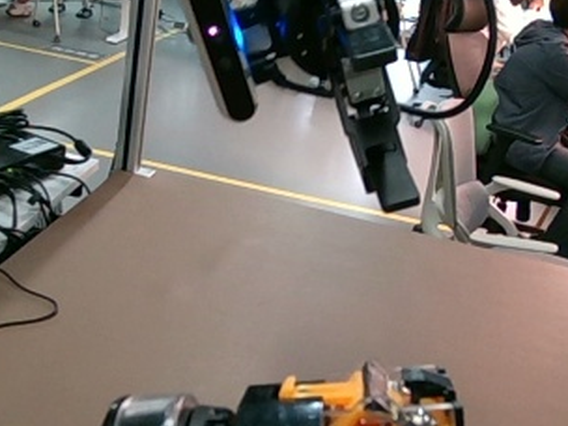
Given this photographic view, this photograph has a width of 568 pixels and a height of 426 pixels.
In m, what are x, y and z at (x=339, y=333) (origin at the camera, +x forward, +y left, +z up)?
(1.017, -0.079, -0.169)

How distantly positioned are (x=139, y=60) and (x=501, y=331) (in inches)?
32.44

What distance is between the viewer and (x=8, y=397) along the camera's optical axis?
2.580ft

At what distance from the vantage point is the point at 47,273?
1.04 metres

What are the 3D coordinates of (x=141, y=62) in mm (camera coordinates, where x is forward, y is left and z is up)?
(1391, 268, 285)

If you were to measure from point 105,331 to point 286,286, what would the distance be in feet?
0.98

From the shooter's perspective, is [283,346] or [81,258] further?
[81,258]

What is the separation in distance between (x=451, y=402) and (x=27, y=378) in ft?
2.52

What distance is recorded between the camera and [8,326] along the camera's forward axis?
2.975ft

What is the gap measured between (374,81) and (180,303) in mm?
680

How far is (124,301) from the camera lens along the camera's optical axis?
3.282ft

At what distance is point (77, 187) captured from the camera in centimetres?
132.7

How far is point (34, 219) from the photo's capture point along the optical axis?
1.19 m

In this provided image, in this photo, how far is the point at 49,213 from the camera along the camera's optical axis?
1.23m

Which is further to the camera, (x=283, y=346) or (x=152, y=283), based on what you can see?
(x=152, y=283)

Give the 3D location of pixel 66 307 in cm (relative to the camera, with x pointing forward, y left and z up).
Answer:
(96.7, 28.2, -12.3)

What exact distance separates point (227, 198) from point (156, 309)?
44.8 centimetres

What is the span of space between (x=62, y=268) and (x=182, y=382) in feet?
1.01

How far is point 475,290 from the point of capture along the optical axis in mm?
1214

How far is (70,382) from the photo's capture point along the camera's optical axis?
0.82m
